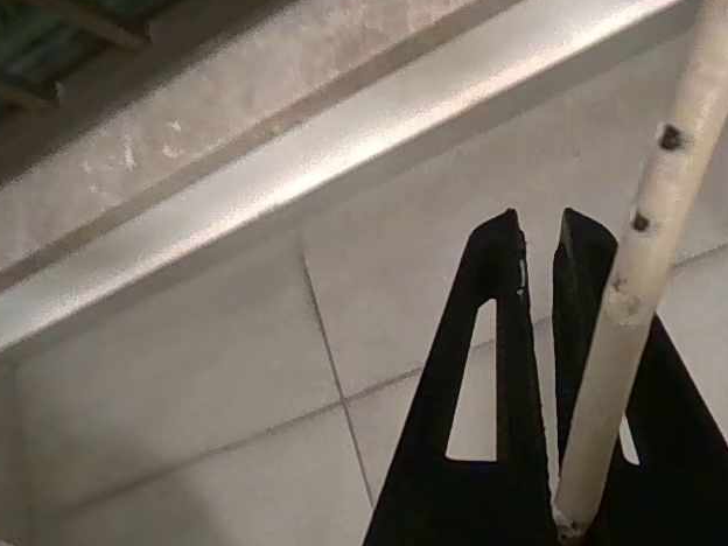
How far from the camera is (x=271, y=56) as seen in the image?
2.462 feet

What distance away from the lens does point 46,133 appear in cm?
83.4

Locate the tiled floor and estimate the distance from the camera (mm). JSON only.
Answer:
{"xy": [191, 398], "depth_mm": 1133}

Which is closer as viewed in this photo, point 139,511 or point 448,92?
point 448,92

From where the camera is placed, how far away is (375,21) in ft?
2.274

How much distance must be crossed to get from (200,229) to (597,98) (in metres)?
0.534

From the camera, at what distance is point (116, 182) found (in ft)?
2.772

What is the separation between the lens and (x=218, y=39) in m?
0.755

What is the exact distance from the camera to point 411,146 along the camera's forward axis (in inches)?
36.47

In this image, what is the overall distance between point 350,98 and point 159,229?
0.365 m

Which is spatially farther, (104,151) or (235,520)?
(235,520)

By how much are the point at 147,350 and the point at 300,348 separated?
27.5 cm

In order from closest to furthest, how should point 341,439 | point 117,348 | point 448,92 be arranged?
point 448,92, point 341,439, point 117,348

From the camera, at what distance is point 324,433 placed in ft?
3.323

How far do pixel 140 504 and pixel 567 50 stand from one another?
0.876m

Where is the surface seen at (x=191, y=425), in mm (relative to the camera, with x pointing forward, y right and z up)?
(1128, -243, -218)

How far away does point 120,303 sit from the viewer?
1.193m

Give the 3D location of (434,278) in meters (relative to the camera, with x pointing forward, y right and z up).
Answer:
(0.951, 0.090, -0.006)
